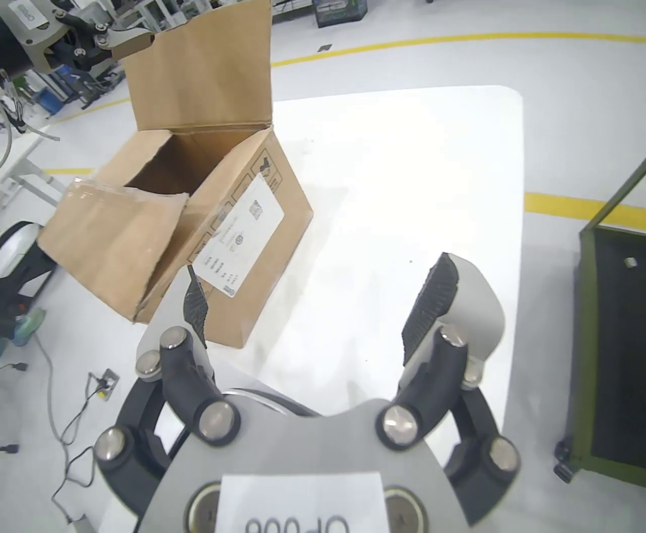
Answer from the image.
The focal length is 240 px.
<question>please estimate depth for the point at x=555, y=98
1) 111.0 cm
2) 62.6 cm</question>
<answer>1</answer>
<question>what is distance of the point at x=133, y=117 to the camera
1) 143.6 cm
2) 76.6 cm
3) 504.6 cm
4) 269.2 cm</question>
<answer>4</answer>
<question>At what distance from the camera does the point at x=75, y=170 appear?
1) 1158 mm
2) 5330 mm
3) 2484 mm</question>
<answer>3</answer>
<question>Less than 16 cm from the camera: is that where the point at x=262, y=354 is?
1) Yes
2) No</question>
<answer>2</answer>
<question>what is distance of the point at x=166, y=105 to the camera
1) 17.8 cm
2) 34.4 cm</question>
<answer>2</answer>
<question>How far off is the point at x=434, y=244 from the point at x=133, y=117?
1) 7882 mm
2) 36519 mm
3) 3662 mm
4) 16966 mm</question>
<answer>3</answer>
